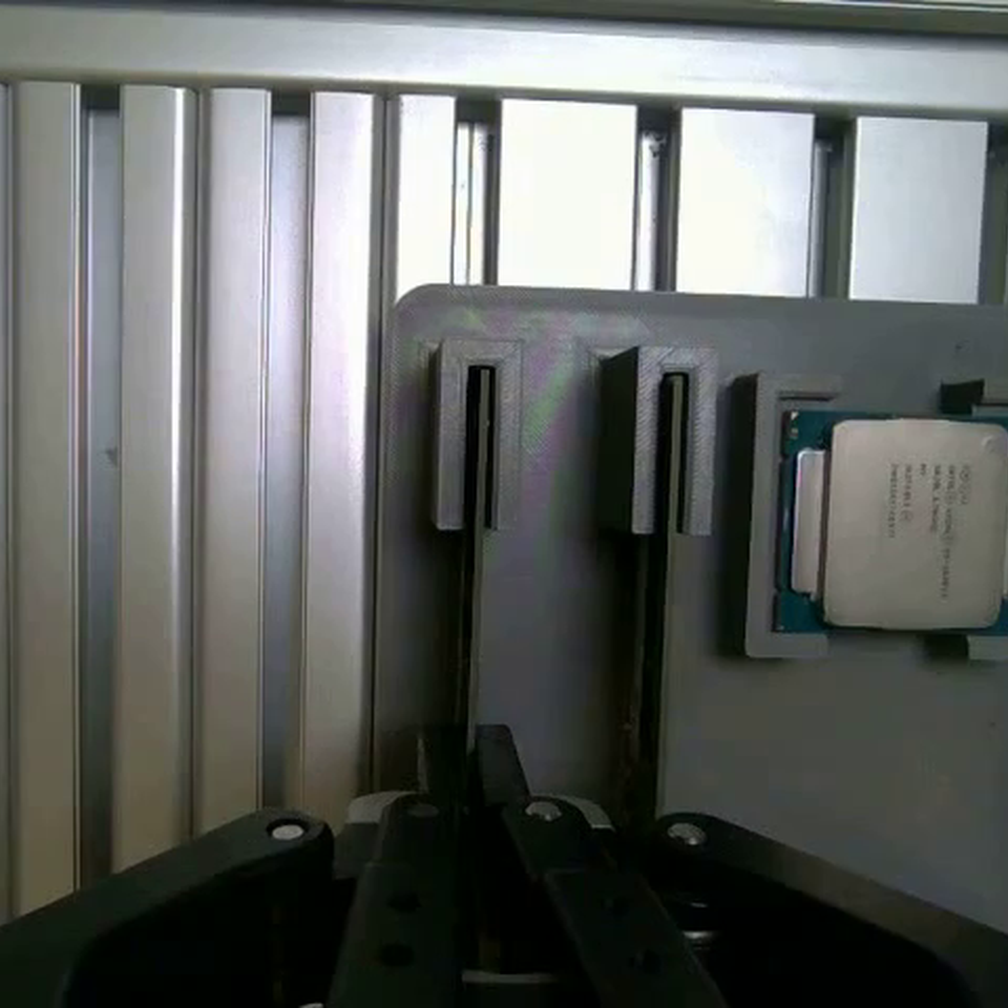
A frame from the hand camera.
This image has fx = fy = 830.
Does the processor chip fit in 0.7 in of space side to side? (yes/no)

No.

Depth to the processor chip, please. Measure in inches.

In this image, the depth of the processor chip is roughly 6.4 in.

